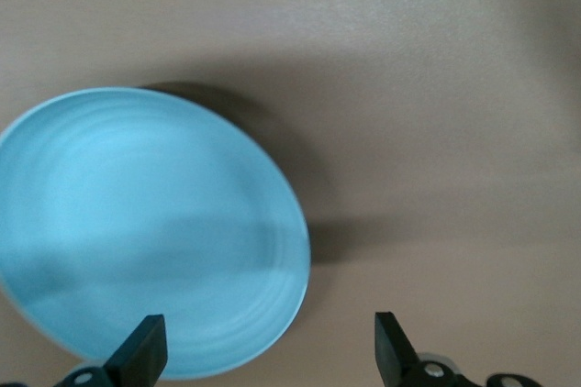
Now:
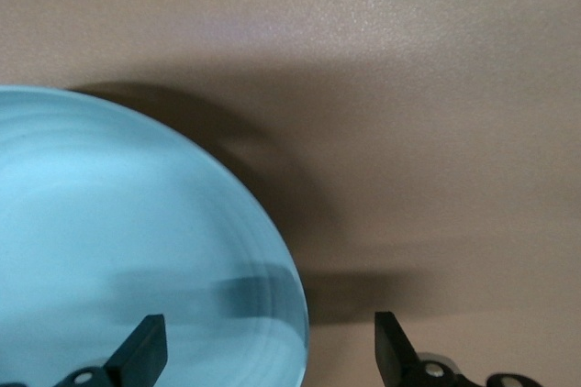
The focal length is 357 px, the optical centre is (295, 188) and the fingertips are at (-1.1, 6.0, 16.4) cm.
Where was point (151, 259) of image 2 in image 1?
[194, 209]
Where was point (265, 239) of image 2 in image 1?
[279, 194]
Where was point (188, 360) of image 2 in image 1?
[221, 287]
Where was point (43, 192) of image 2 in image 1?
[116, 161]
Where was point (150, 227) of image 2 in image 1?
[194, 185]
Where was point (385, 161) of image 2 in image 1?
[365, 136]
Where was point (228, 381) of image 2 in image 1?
[250, 302]
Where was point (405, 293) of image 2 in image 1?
[379, 233]
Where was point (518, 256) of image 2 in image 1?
[468, 203]
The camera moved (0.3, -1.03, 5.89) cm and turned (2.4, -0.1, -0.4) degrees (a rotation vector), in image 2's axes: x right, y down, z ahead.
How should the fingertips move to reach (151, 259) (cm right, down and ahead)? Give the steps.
Match in image 1: (194, 209)
Lens distortion: small
Without the rotation = (194, 209) rotated by (-2.4, 0.1, 0.4) degrees = (194, 223)
Parallax in x = 194 - 151 = 43 px
Pixels from centre = 194 - 295 = -101 px
Depth = (focal length * move right - pixels from centre * move ahead) / parallax = (357 * 0.3 - (-101) * 5.89) / 43 = (107.1 - (-594.89)) / 43 = 701.99 / 43 = 16.3 cm
Right of the camera = (x - centre x) * depth / focal length = (151 - 295) * 16.3 / 357 = -6.6 cm
Down from the camera = (y - centre y) * depth / focal length = (259 - 188) * 16.3 / 357 = 3.2 cm
From the fingertips = (right, down, depth) - fingertips = (-6.6, 3.2, 16.3) - (-1.1, 6.0, 16.4) = (-5.5, -2.8, -0.1) cm
Between the fingers? no
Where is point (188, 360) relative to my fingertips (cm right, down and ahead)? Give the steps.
Match in image 1: (221, 287)
Lens distortion: small
Without the rotation = (221, 287) rotated by (-2.4, 0.1, 0.4) degrees = (220, 303)
Parallax in y = 303 - 360 = -57 px
Pixels from centre = 303 - 188 = 115 px
Depth = (focal length * move down - pixels from centre * move ahead) / parallax = (357 * (-1.03) - 115 * 5.89) / (-57) = (-367.71 - 677.35) / (-57) = -1045.06 / (-57) = 18.3 cm
Right of the camera = (x - centre x) * depth / focal length = (188 - 295) * 18.3 / 357 = -5.5 cm
Down from the camera = (y - centre y) * depth / focal length = (360 - 188) * 18.3 / 357 = 8.8 cm
From the fingertips = (right, down, depth) - fingertips = (-5.5, 8.8, 18.3) - (-1.1, 6.0, 16.4) = (-4.4, 2.8, 1.9) cm
Between the fingers? no
